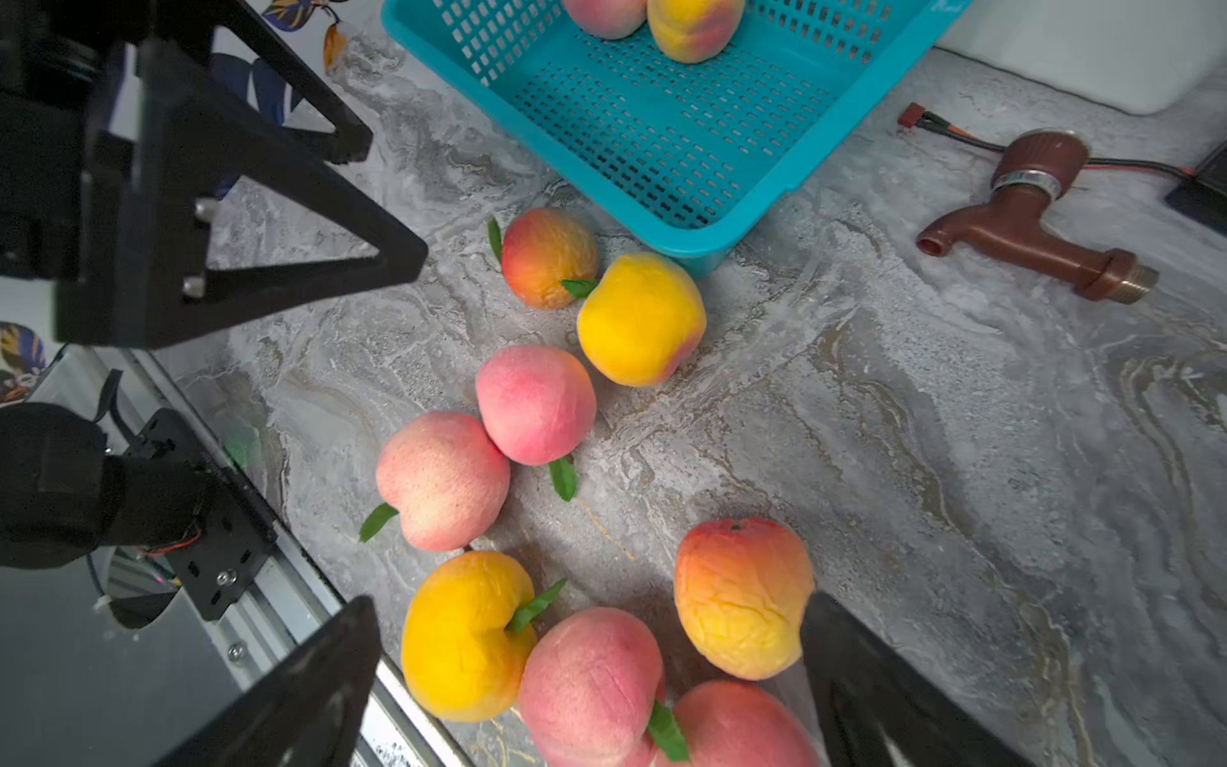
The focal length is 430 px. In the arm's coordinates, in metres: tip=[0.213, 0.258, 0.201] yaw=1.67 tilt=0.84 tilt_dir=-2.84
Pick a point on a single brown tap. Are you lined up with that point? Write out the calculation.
Single brown tap: pixel (1023, 225)
Going straight down, the gripper lands at: (664, 571)
Gap right in the picture ≈ 0.224 m
Gap up in the picture ≈ 0.182 m
Picture right, in the arm's axes = (cos(yaw), sin(yaw)) = (cos(1.67), sin(1.67)) = (-0.099, 0.995)
Picture up, in the arm's axes = (-sin(yaw), cos(yaw)) = (-0.995, -0.099)
Move = gap right × picture right + gap up × picture up = 0.224 × (-0.099, 0.995) + 0.182 × (-0.995, -0.099) = (-0.203, 0.205) m
New position = tip + move = (0.213, 0.258) + (-0.203, 0.205) = (0.010, 0.463) m
Distance to move = √((-0.203)² + 0.205²) = 0.289 m
Lined up (within 0.02 m)? 0.289 ≥ 0.02, so no
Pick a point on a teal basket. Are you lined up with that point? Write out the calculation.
Teal basket: pixel (684, 240)
Going straight down, the gripper lands at: (664, 571)
Gap right in the picture ≈ 0.027 m
Gap up in the picture ≈ 0.148 m
Picture right, in the arm's axes = (cos(yaw), sin(yaw)) = (cos(1.67), sin(1.67)) = (-0.099, 0.995)
Picture up, in the arm's axes = (-sin(yaw), cos(yaw)) = (-0.995, -0.099)
Move = gap right × picture right + gap up × picture up = 0.027 × (-0.099, 0.995) + 0.148 × (-0.995, -0.099) = (-0.150, 0.012) m
New position = tip + move = (0.213, 0.258) + (-0.150, 0.012) = (0.063, 0.270) m
Distance to move = √((-0.150)² + 0.012²) = 0.150 m
Lined up (within 0.02 m)? 0.150 ≥ 0.02, so no
